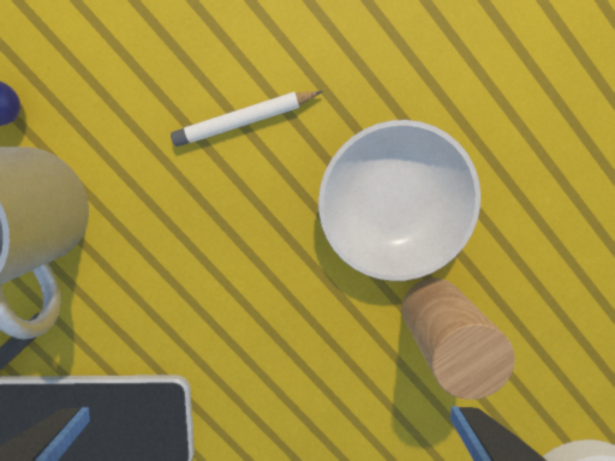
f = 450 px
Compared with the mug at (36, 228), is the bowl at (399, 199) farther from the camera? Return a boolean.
true
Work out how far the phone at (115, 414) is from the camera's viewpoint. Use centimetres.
32 centimetres, roughly.
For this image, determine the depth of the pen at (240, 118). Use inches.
It's roughly 11 inches from the lens.
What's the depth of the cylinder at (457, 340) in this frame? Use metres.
Its depth is about 0.23 metres.
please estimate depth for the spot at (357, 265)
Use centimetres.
The camera is 28 centimetres from the spot at (357, 265).
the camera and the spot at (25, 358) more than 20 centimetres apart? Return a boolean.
true
